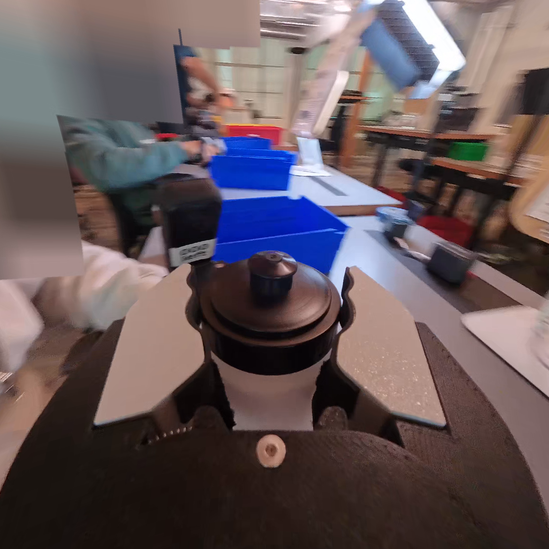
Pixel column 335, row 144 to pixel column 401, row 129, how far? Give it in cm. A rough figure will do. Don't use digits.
two hundred centimetres
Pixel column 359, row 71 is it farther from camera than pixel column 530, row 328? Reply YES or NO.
YES
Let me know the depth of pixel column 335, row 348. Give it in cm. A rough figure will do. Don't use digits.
eight centimetres
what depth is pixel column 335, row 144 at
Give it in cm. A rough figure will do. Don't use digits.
four hundred twenty centimetres
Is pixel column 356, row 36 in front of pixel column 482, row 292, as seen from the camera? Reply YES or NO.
NO
